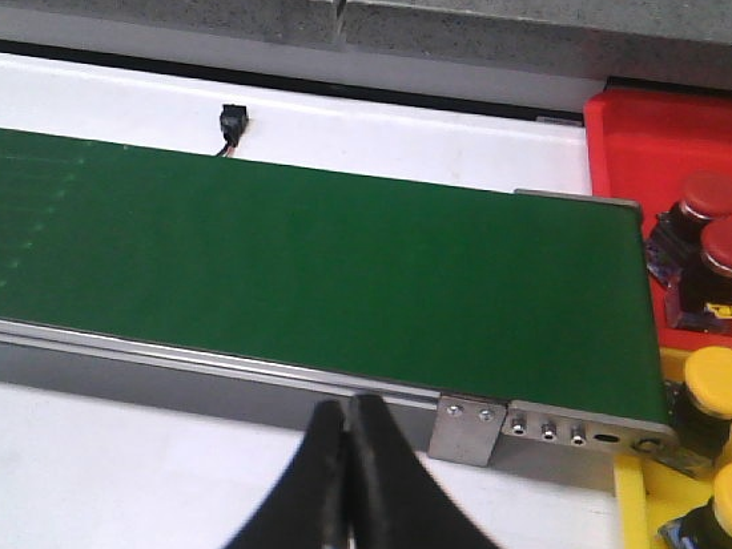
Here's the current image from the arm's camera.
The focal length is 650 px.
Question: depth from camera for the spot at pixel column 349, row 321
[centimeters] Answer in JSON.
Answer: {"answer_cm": 34.9}

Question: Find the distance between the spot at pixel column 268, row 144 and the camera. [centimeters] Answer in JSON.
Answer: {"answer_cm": 54.7}

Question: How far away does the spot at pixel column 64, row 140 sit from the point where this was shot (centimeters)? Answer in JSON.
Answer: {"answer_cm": 43.5}

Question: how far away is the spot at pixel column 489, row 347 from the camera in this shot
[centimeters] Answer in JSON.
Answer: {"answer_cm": 34.2}

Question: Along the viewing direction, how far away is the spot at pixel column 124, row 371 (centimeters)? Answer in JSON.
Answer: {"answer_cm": 36.0}

